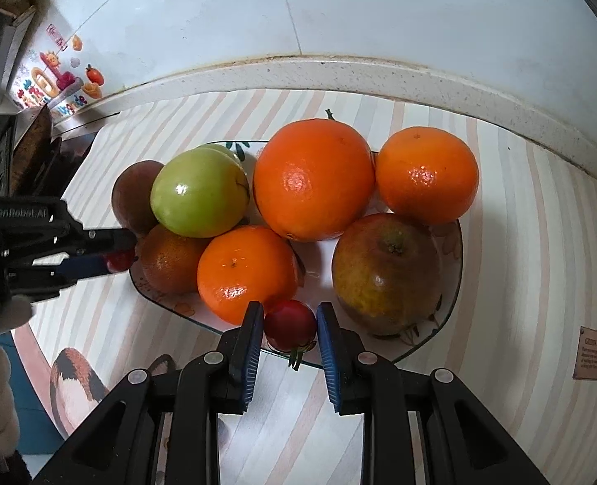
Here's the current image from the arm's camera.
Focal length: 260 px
Where in the image do you see a plate, and how far from the camera (in cm)? -> <454, 252>, 14.1 centimeters
Where in the image do you see a reddish-green apple, and how far from the camera (in cm)? -> <386, 269>, 11.2 centimeters
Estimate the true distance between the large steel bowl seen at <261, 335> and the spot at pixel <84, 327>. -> not in this picture
